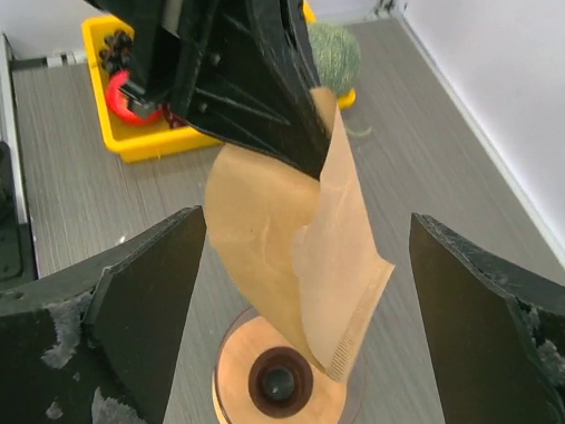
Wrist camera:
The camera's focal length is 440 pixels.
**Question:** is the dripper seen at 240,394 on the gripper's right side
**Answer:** no

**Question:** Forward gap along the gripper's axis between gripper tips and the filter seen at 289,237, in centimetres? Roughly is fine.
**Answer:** To be level with the filter seen at 289,237, the gripper must still advance 3 cm.

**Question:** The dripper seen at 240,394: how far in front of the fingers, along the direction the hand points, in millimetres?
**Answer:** Only counting the approach direction, the dripper seen at 240,394 is forward of the fingertip plane by 9 mm.

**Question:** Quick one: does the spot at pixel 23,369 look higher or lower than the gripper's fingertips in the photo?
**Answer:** The spot at pixel 23,369 is lower in the photo.

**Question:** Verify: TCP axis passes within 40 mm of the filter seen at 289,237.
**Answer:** no

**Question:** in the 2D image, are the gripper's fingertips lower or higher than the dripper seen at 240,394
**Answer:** The gripper's fingertips are higher in the 2D image.

